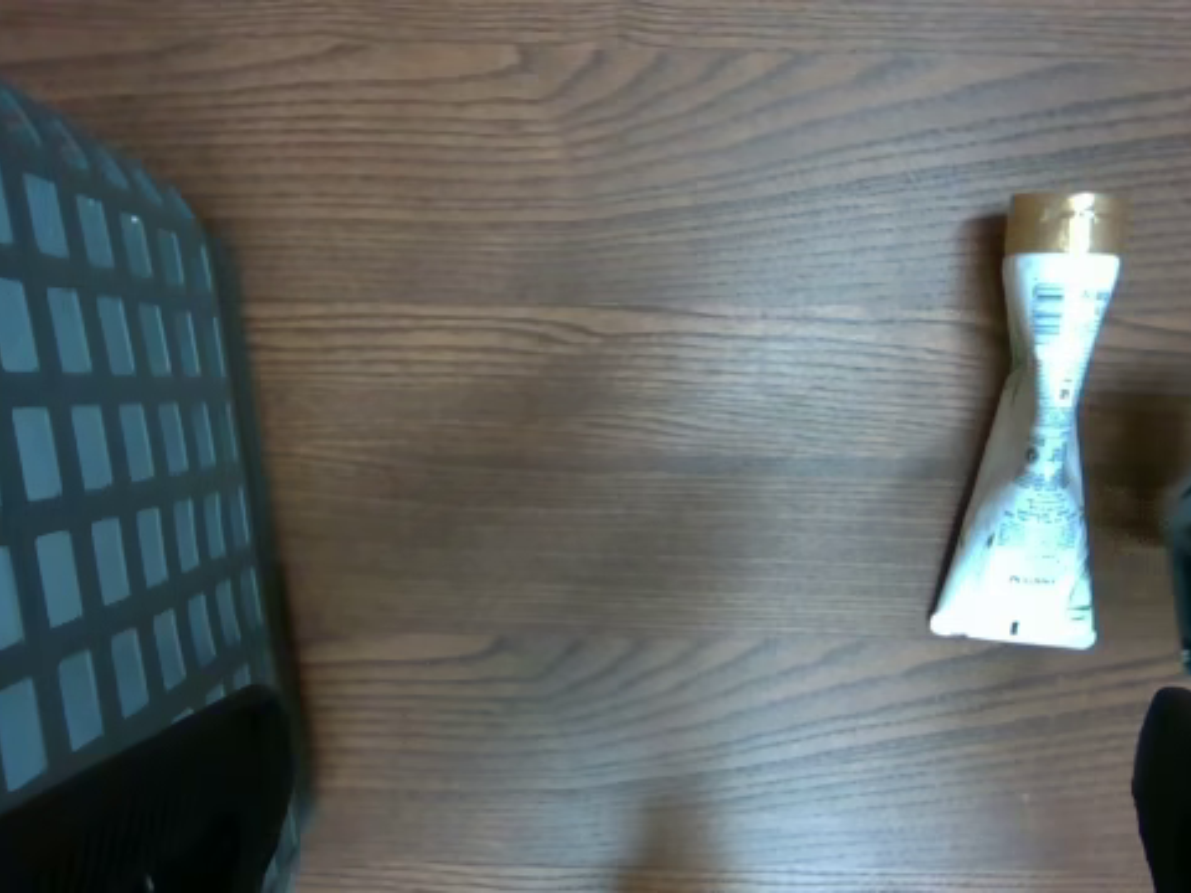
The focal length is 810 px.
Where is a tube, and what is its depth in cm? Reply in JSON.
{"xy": [1013, 594], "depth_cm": 37.7}
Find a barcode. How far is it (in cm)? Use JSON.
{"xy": [1048, 293], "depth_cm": 33.7}
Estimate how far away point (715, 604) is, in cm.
40.2
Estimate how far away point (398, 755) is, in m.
0.408
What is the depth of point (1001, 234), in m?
0.388
